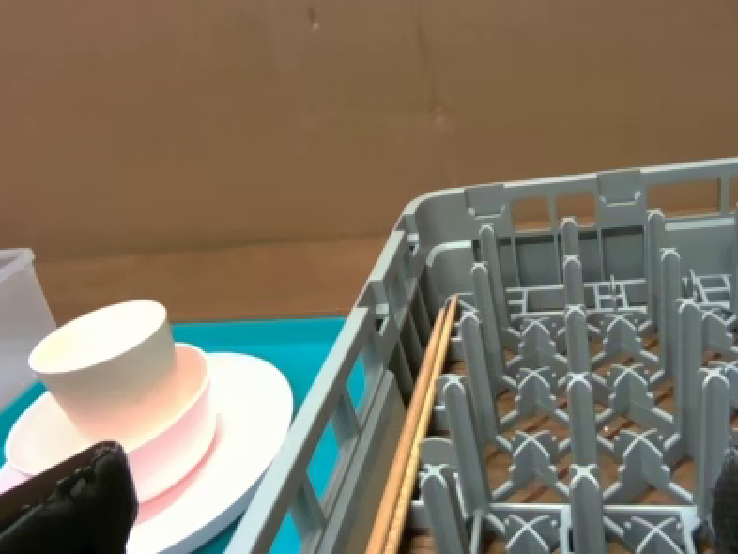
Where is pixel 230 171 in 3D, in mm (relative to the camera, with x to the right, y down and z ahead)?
(-156, -120, 703)

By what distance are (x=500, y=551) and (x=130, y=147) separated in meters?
0.628

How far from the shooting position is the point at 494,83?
563 millimetres

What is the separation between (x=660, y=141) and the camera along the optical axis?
539 mm

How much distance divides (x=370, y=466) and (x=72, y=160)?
641mm

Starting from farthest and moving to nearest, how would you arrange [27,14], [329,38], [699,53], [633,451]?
[27,14], [329,38], [699,53], [633,451]

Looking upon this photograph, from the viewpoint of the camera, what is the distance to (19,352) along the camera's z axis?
0.520 m

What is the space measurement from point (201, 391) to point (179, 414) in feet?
0.077

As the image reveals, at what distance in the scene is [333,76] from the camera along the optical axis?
609 millimetres

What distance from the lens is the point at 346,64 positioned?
599 mm

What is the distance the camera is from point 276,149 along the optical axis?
670mm

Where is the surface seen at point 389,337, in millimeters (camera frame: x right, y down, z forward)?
(13, 34, 355)

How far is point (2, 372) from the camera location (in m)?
0.506

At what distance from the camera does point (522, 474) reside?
30.4 centimetres

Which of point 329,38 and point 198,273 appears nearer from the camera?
point 329,38

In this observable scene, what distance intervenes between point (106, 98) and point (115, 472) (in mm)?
707

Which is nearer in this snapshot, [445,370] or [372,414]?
[372,414]
